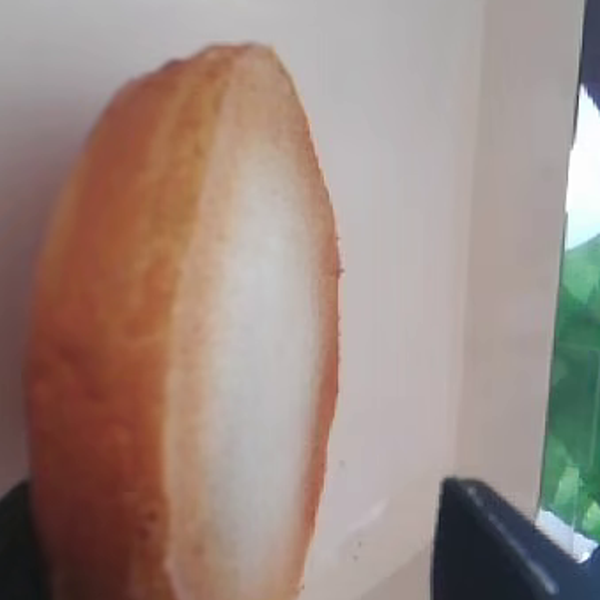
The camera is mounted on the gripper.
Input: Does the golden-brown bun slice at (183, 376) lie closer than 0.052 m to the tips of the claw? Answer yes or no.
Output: Yes
